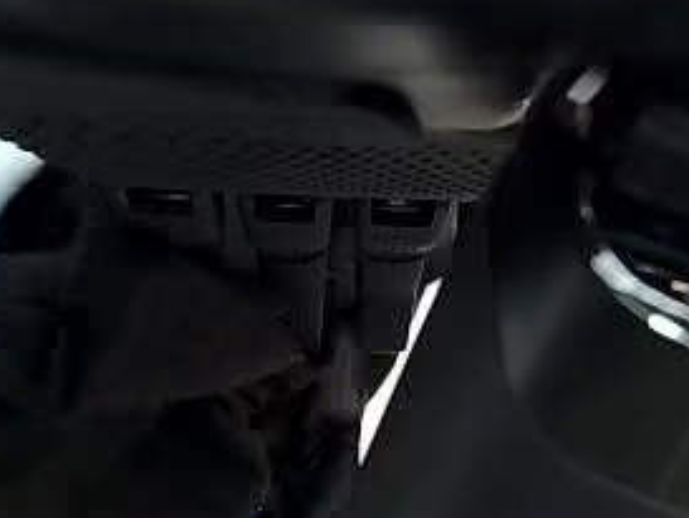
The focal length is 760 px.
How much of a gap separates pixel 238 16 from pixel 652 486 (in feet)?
0.17

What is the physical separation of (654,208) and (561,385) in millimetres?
17

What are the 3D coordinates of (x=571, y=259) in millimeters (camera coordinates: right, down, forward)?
(19, 0, 64)

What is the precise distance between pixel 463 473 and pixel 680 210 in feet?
0.10

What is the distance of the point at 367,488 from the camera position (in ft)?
0.27

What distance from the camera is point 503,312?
6.9cm

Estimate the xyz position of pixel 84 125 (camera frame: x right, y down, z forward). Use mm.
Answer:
(-23, -11, 69)

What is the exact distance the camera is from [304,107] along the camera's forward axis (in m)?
0.07

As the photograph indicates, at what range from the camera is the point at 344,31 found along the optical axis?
0.06m

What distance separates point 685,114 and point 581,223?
0.038 feet

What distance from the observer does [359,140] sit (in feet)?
0.24

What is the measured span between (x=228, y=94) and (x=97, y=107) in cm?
1.1

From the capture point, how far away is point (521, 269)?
67mm

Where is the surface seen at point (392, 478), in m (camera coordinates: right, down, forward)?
(0.005, 0.023, 0.078)

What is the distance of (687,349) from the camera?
0.196 ft

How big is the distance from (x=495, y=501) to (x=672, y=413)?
1.9 centimetres

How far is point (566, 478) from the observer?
0.07 metres

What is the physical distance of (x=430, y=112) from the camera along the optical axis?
2.69 inches
